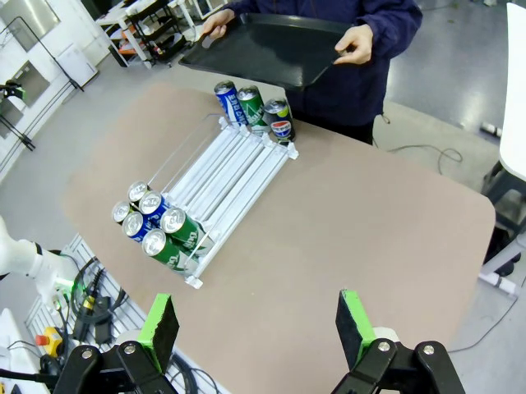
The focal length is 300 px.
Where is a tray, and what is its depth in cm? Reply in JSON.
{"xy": [283, 51], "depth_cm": 57.6}
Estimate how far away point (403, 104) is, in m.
1.765
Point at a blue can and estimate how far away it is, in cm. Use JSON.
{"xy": [225, 89], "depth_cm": 67.7}
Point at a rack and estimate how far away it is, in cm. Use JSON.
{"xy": [222, 168], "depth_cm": 72.3}
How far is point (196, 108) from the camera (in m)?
0.880
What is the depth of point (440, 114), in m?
1.653
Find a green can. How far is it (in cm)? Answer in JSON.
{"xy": [177, 225], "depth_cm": 51.3}
